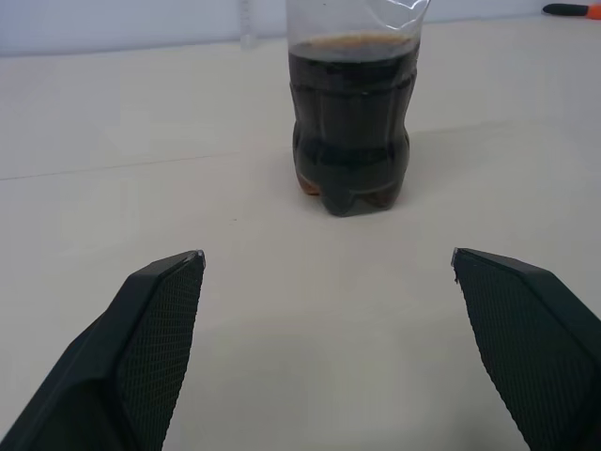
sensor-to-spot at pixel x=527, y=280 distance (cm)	7.3
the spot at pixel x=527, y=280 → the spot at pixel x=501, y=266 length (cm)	0.9
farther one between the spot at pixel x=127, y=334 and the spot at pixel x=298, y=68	spot at pixel x=298, y=68
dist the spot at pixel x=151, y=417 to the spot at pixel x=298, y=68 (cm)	15.0
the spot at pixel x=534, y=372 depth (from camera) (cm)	6.8
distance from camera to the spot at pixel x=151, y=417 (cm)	6.6
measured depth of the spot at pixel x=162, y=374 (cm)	7.1
